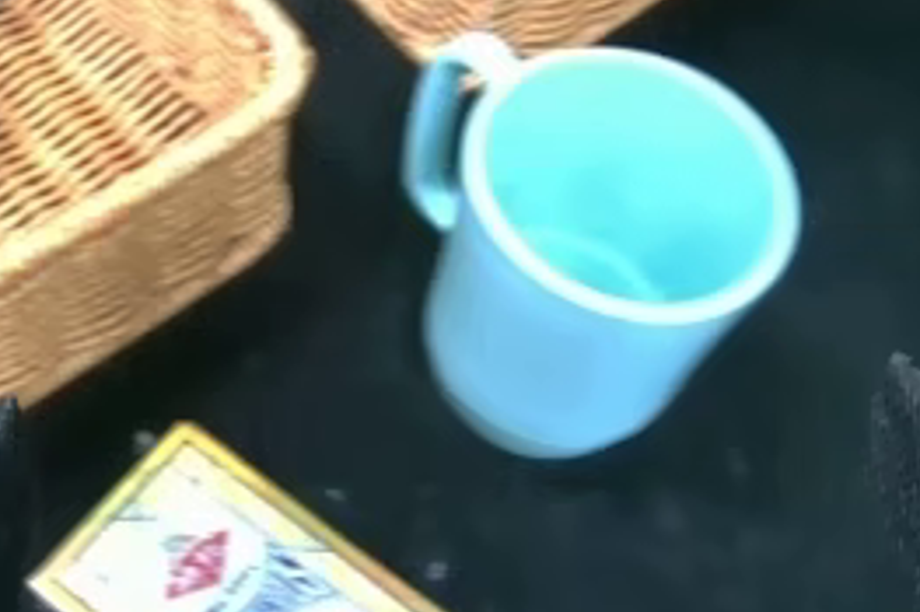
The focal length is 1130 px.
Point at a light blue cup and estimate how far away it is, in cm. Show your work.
Position in the image: (610, 197)
Edge pixels: (574, 453), (616, 50)
Size in the image = √((616 - 574)² + (453 - 50)²) = 405 px
True size ≈ 10.8 cm
Depth = focal length × true size / size in the image = 1130 × 10.8 / 405 = 30.1 cm
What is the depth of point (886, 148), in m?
0.404
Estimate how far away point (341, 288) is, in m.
0.356
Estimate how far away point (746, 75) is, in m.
0.413
